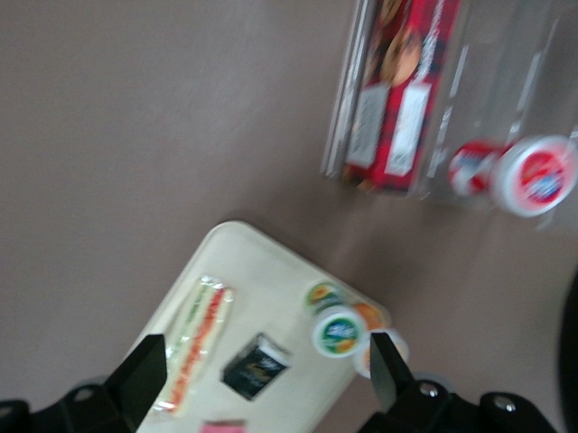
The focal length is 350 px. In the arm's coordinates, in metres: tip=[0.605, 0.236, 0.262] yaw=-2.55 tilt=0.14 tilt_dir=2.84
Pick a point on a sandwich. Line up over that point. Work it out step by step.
Sandwich: pixel (194, 337)
Going straight down, the gripper lands at: (265, 209)
Error right in the picture ≈ -0.093 m
Error up in the picture ≈ -0.154 m
Picture right, in the arm's axes = (cos(yaw), sin(yaw)) = (cos(-2.55), sin(-2.55)) = (-0.830, -0.558)
Picture up, in the arm's axes = (-sin(yaw), cos(yaw)) = (0.558, -0.830)
Move = error right * picture right + error up * picture up = -0.093 * (-0.830, -0.558) + (-0.154) * (0.558, -0.830) = (-0.009, 0.180) m
New position = tip + move = (0.605, 0.236) + (-0.009, 0.180) = (0.596, 0.416) m
Distance to move = sqrt((-0.009)^2 + 0.180^2) = 0.180 m
Lined up to begin with (within 0.02 m)? 0.180 >= 0.02, so no
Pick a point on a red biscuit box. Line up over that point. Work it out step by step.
Red biscuit box: pixel (398, 100)
Going straight down, the gripper lands at: (265, 209)
Error right in the picture ≈ 0.114 m
Error up in the picture ≈ 0.112 m
Picture right, in the arm's axes = (cos(yaw), sin(yaw)) = (cos(-2.55), sin(-2.55)) = (-0.830, -0.558)
Picture up, in the arm's axes = (-sin(yaw), cos(yaw)) = (0.558, -0.830)
Move = error right * picture right + error up * picture up = 0.114 * (-0.830, -0.558) + 0.112 * (0.558, -0.830) = (-0.032, -0.157) m
New position = tip + move = (0.605, 0.236) + (-0.032, -0.157) = (0.573, 0.079) m
Distance to move = sqrt((-0.032)^2 + (-0.157)^2) = 0.160 m
Lined up to begin with (within 0.02 m)? 0.160 >= 0.02, so no
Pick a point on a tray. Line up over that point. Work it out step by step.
Tray: pixel (245, 271)
Going straight down, the gripper lands at: (265, 209)
Error right in the picture ≈ -0.027 m
Error up in the picture ≈ -0.075 m
Picture right, in the arm's axes = (cos(yaw), sin(yaw)) = (cos(-2.55), sin(-2.55)) = (-0.830, -0.558)
Picture up, in the arm's axes = (-sin(yaw), cos(yaw)) = (0.558, -0.830)
Move = error right * picture right + error up * picture up = -0.027 * (-0.830, -0.558) + (-0.075) * (0.558, -0.830) = (-0.019, 0.077) m
New position = tip + move = (0.605, 0.236) + (-0.019, 0.077) = (0.586, 0.313) m
Distance to move = sqrt((-0.019)^2 + 0.077^2) = 0.079 m
Lined up to begin with (within 0.02 m)? 0.079 >= 0.02, so no
